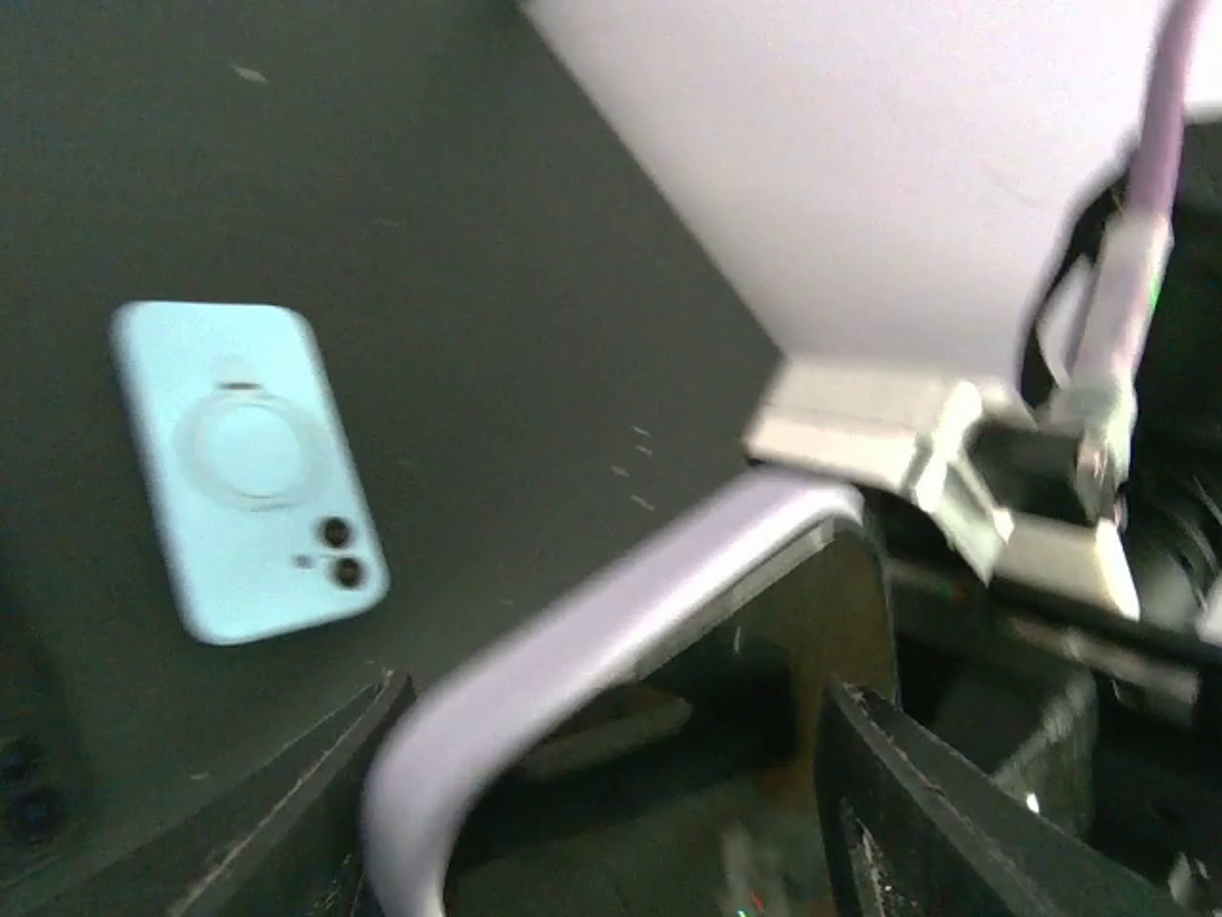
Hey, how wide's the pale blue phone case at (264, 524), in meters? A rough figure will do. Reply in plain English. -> The physical width of the pale blue phone case at (264, 524) comes out to 0.08 m.
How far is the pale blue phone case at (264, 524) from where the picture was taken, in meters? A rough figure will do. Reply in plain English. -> From the lens, the pale blue phone case at (264, 524) is about 0.30 m away.
